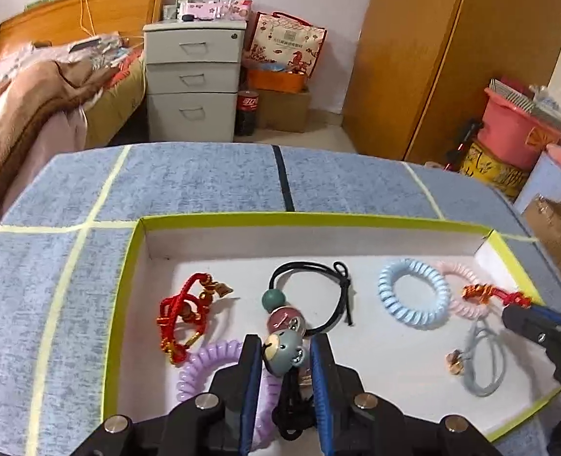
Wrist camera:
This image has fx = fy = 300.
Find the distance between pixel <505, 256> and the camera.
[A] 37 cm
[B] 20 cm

[B]

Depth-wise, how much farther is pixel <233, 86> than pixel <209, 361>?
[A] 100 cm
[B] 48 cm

[A]

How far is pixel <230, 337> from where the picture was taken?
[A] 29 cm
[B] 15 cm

[B]

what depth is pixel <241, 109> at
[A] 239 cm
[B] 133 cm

[B]

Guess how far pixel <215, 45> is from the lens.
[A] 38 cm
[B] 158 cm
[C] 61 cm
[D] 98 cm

[D]

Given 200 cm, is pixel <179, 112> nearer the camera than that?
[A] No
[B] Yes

[B]

